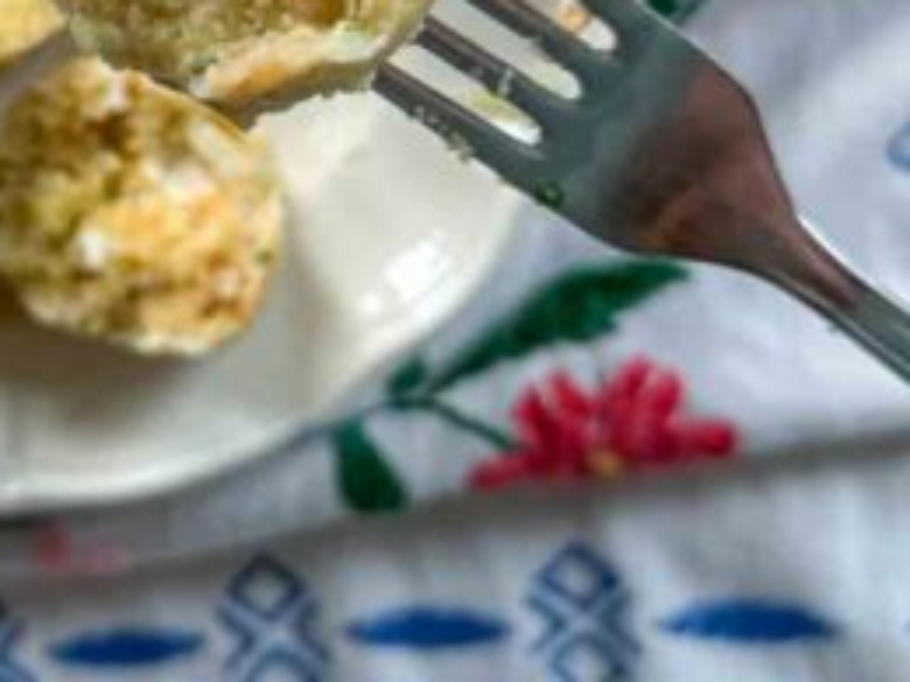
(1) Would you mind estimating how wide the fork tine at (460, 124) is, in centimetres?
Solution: 0.3
